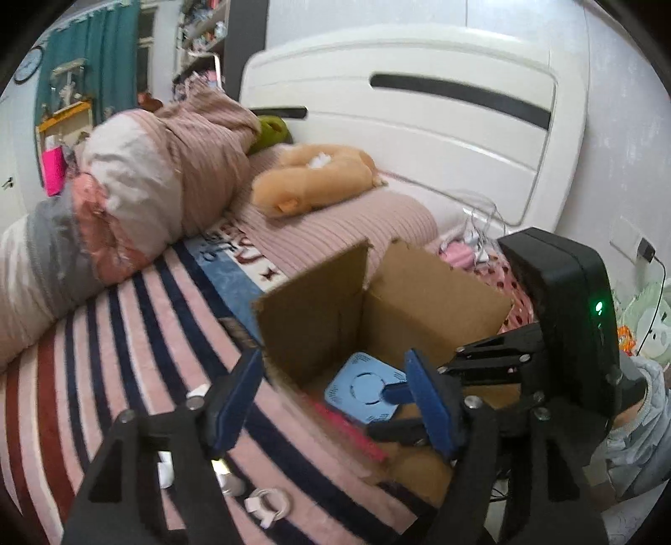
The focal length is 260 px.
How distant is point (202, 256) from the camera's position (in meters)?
0.53

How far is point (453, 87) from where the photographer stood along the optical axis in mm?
458

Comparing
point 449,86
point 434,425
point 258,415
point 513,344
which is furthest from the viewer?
point 449,86

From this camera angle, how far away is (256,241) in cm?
55.2

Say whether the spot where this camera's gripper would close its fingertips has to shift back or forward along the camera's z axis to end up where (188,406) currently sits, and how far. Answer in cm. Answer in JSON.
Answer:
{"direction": "back", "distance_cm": 6.1}

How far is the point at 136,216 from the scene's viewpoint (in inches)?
15.24

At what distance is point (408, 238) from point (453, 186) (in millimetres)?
284

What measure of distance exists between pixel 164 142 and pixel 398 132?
0.60 m

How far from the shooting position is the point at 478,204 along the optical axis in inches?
21.67

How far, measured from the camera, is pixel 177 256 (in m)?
0.52

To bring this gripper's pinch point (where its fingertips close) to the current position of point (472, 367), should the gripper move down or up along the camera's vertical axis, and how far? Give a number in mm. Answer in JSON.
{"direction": "down", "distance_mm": 24}

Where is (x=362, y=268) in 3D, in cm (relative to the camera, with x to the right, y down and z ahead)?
(2.9, -1.6, 26.7)

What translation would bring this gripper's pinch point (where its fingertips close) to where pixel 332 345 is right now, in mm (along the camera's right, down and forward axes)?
(-2, 39, 174)

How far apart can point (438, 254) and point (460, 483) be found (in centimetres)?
47.0

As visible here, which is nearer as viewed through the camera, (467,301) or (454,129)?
(467,301)

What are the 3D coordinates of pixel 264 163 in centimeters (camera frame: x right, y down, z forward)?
(-21.0, -36.0, 69.1)

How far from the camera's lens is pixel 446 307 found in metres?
0.24

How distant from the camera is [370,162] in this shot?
0.62 m

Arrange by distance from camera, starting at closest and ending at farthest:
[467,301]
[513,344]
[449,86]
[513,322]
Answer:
[513,344] < [467,301] < [513,322] < [449,86]

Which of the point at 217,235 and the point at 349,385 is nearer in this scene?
the point at 349,385

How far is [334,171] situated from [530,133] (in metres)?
0.48

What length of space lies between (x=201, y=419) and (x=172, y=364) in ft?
1.07

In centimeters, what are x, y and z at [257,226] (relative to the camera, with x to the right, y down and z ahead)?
(-17.5, -13.1, 55.9)

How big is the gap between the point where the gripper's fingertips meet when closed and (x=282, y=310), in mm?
90

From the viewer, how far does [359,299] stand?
0.29 meters

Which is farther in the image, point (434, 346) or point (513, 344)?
point (434, 346)

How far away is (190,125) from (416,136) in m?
0.57
